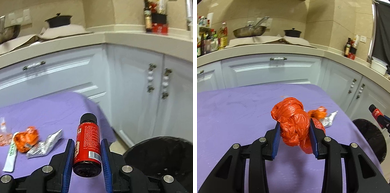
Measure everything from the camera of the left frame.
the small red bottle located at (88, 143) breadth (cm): 2.2
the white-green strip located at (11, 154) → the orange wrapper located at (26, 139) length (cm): 5.0
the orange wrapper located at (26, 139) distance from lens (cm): 23.1
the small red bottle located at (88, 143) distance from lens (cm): 11.3
